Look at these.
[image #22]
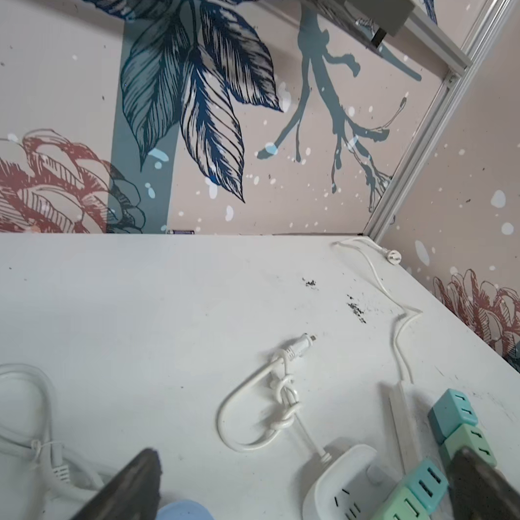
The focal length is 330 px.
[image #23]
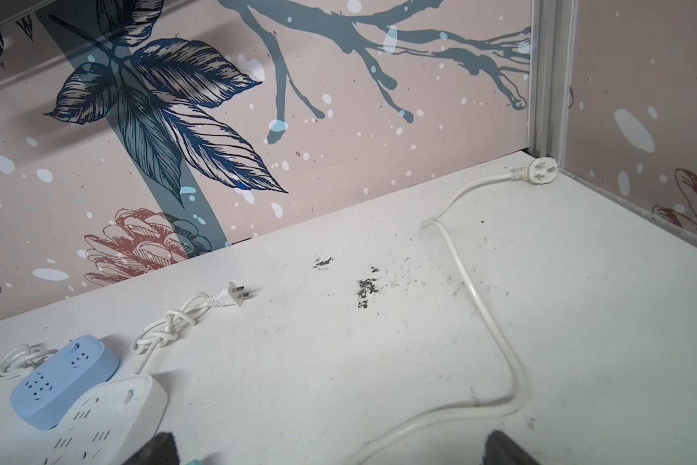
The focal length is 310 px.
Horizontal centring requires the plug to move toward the right.
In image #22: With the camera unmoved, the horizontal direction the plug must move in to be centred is left.
